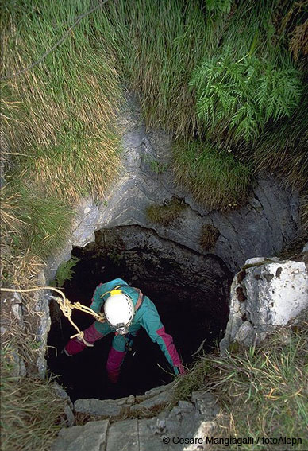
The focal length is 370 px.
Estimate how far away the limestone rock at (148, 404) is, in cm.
282.8
